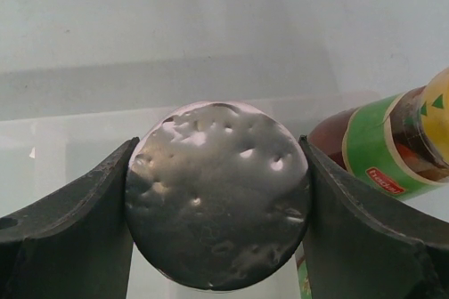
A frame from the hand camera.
* **width (the silver-lidded jar at (216, 197)):** 5.4 cm
* **distance camera to the silver-lidded jar at (216, 197):** 11.1 cm
